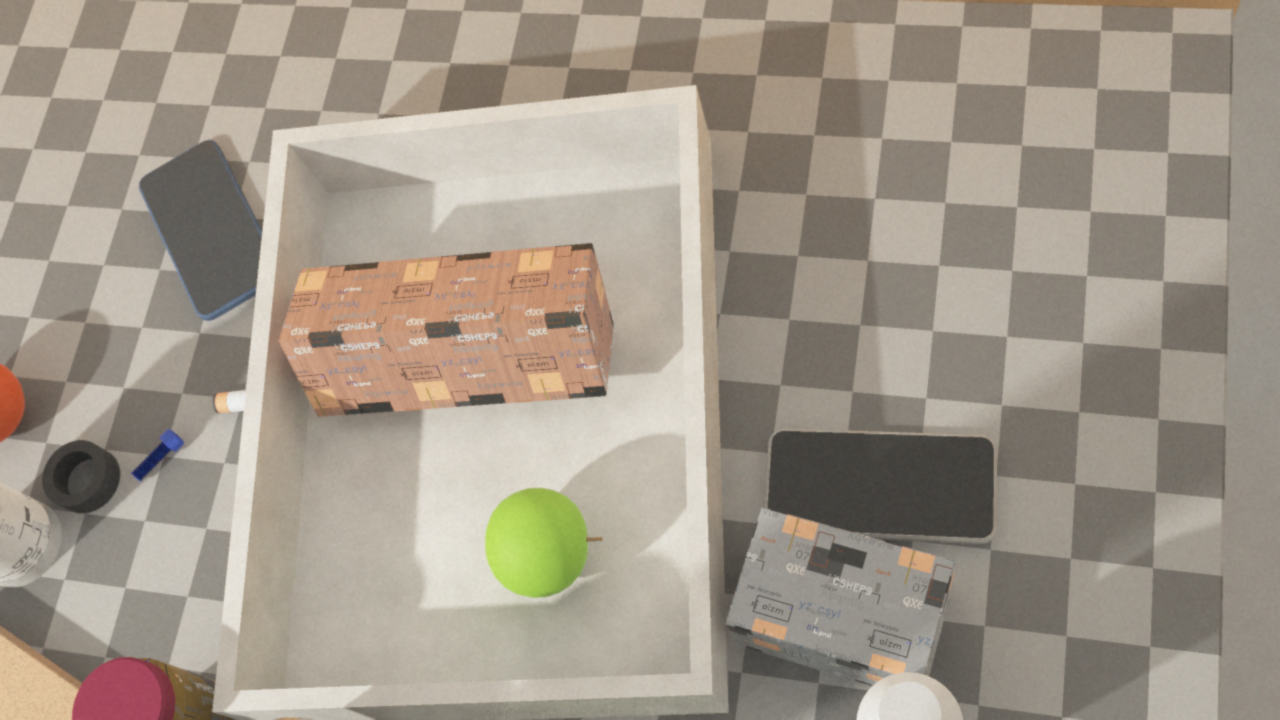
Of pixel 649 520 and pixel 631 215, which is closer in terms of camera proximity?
pixel 649 520

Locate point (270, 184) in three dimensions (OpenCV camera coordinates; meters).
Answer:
(-0.255, -0.121, 0.966)

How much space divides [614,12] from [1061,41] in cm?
32.7

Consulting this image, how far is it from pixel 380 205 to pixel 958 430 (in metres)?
0.45

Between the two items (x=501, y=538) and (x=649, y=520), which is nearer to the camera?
(x=501, y=538)

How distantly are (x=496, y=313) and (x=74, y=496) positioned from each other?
1.110ft

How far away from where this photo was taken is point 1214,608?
0.82 meters

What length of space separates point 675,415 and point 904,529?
0.549ft

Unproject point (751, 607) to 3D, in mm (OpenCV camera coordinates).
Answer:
(64, 142, 804)

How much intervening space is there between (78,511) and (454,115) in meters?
0.38

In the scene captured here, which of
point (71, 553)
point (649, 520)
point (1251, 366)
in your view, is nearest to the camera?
point (649, 520)

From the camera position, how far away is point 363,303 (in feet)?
2.96

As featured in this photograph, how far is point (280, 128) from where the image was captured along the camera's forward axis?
1.07 meters

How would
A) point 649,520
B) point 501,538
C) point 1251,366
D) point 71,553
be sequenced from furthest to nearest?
point 1251,366 > point 71,553 > point 649,520 > point 501,538

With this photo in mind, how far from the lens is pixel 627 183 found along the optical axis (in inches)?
39.30

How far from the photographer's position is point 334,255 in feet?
3.35

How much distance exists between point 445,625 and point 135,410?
0.959 feet

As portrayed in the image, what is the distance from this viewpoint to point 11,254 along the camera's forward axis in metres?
1.08

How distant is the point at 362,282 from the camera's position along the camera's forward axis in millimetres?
918

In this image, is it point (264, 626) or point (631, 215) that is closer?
point (264, 626)

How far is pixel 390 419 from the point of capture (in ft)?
3.16

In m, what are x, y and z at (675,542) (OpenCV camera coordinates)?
(0.023, 0.117, 0.894)

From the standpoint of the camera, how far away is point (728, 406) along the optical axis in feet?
3.04
